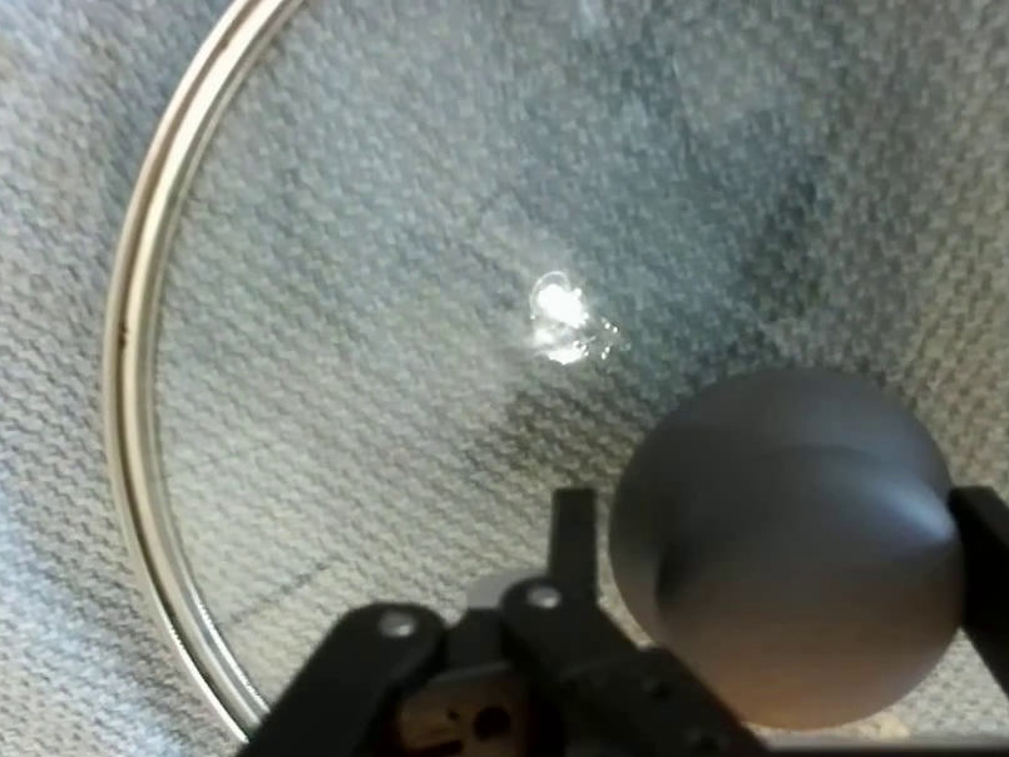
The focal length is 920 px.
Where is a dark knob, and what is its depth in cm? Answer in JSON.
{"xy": [789, 564], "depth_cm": 14.1}
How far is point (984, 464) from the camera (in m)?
0.197
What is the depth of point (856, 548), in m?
0.141
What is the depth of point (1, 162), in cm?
17.1
